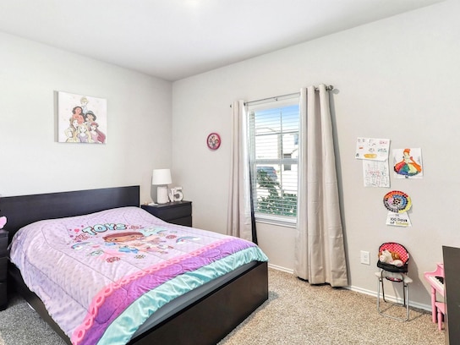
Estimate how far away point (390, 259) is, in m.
2.299
